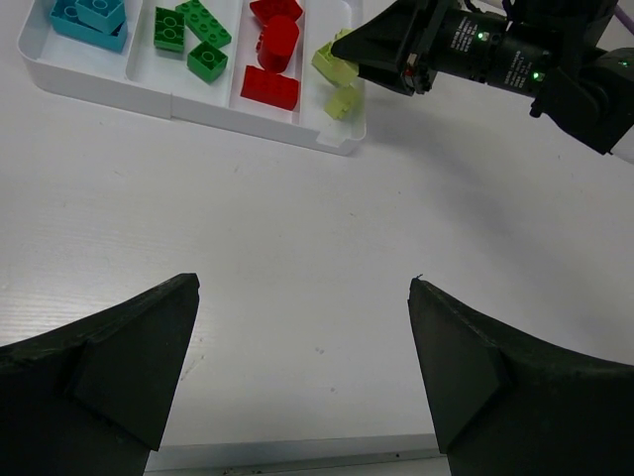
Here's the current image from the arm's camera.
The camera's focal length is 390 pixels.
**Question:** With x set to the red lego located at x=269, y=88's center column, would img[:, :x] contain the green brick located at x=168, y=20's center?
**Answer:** Yes

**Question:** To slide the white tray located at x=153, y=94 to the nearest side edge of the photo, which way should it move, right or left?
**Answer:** Left

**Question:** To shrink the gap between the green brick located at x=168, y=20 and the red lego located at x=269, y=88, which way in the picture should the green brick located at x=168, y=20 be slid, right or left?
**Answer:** Right

